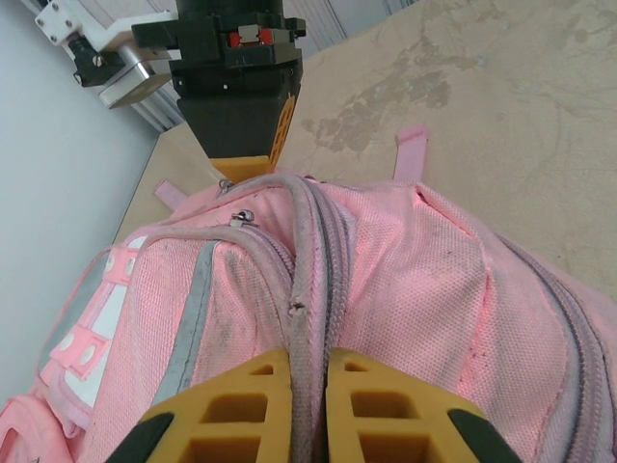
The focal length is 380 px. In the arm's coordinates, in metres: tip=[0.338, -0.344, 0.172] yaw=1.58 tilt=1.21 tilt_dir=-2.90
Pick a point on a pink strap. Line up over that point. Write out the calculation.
Pink strap: pixel (307, 280)
Where the gripper would land: (313, 371)
Error right in the picture: about 0.006 m
Error up in the picture: about 0.018 m
Picture right, in the arm's axes = (cos(yaw), sin(yaw)) = (cos(1.58), sin(1.58)) = (-0.009, 1.000)
Picture up, in the arm's axes = (-sin(yaw), cos(yaw)) = (-1.000, -0.009)
Move = error right * picture right + error up * picture up = 0.006 * (-0.009, 1.000) + 0.018 * (-1.000, -0.009) = (-0.018, 0.006) m
New position = tip + move = (0.338, -0.344) + (-0.018, 0.006) = (0.320, -0.338) m
Length of the move = sqrt((-0.018)^2 + 0.006^2) = 0.019 m
Lined up before moving (within 0.02 m)? 0.019 < 0.02, so yes
